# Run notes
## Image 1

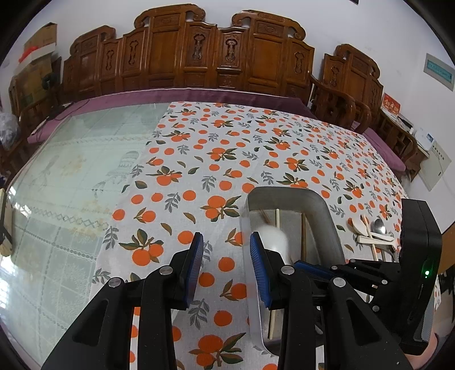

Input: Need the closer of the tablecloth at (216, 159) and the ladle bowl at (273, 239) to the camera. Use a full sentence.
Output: Of the two, the tablecloth at (216, 159) and the ladle bowl at (273, 239), the one nearest the camera is the ladle bowl.
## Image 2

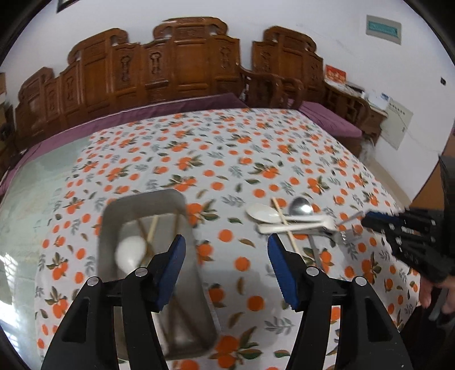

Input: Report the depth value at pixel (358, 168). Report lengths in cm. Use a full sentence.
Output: Relative to the camera, pixel (358, 168) sits at a depth of 40.5 cm.
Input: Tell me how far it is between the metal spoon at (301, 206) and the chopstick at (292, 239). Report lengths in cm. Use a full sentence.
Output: Between the metal spoon at (301, 206) and the chopstick at (292, 239), the distance is 5.7 cm.
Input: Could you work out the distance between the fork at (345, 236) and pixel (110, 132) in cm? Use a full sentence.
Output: The fork at (345, 236) and pixel (110, 132) sit about 69.8 cm from each other.
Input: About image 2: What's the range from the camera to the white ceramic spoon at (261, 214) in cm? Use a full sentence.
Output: Relative to the camera, the white ceramic spoon at (261, 214) sits at a depth of 26.6 cm.
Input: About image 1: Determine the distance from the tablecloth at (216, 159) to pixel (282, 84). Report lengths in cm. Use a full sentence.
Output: The distance of the tablecloth at (216, 159) from pixel (282, 84) is about 104.9 cm.
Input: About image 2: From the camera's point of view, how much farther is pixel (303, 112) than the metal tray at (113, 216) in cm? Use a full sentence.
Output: Pixel (303, 112) sits deeper in the scene than the metal tray at (113, 216), by 68.2 cm.
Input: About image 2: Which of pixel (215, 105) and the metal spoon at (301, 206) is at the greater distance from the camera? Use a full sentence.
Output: Given pixel (215, 105) and the metal spoon at (301, 206), the farther one from the lens is pixel (215, 105).
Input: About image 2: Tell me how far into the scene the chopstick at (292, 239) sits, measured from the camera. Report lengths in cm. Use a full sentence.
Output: The distance between the lens and the chopstick at (292, 239) is 24.5 cm.
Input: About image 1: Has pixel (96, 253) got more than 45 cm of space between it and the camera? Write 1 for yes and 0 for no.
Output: 0
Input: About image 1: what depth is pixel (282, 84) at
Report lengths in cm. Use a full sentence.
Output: Pixel (282, 84) has a depth from the camera of 100.9 cm.
